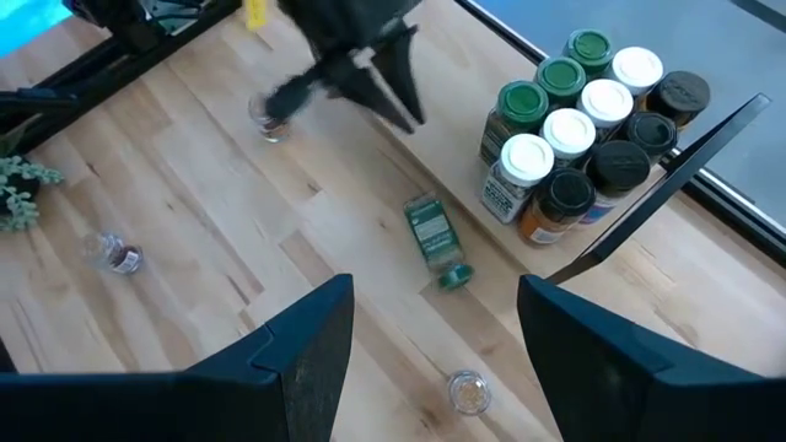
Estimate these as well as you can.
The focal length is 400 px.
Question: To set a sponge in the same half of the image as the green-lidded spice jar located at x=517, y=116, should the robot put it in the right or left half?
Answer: Right

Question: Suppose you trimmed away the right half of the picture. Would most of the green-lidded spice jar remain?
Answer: No

